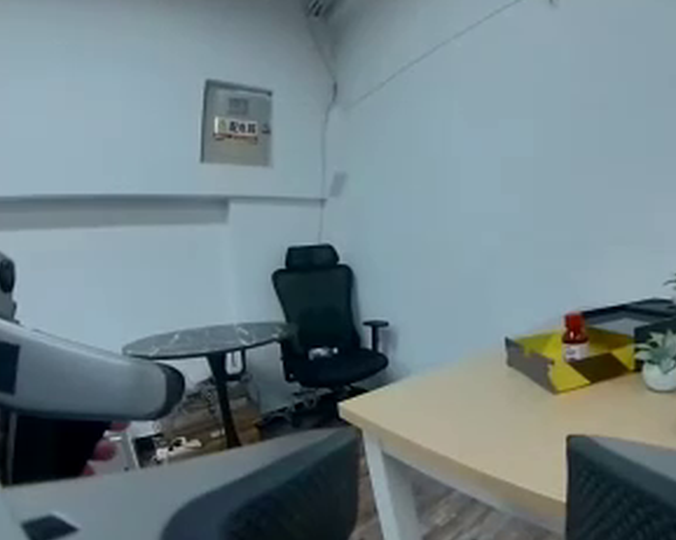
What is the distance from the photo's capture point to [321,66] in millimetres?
2621

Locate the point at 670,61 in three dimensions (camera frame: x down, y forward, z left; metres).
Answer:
(-0.728, 0.713, -1.046)

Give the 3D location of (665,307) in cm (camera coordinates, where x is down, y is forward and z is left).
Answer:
(8.7, 51.9, -66.6)

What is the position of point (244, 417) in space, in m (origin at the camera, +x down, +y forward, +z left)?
(0.859, 2.098, 0.582)

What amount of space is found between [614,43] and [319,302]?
214.9 centimetres

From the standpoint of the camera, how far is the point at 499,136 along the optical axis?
1.388 m

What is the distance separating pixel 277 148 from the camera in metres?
2.492

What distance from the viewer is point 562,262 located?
117.3cm

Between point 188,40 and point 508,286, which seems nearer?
point 508,286

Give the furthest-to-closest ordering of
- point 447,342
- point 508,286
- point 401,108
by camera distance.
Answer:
point 401,108, point 447,342, point 508,286

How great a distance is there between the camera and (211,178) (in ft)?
7.556

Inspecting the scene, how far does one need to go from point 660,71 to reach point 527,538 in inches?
68.20

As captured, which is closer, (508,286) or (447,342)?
(508,286)

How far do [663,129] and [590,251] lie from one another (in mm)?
518

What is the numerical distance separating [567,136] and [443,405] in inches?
46.32

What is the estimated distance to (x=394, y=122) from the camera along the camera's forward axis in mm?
2038

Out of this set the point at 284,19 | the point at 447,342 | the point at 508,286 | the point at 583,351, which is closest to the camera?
the point at 583,351

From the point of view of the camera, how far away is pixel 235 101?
2.362m

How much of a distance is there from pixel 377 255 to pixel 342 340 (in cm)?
60.9

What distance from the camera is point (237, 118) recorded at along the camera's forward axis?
2372mm

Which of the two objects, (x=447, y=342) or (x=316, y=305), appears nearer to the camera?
(x=447, y=342)

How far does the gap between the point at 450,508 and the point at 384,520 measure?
0.893 meters

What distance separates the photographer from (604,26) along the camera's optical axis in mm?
895
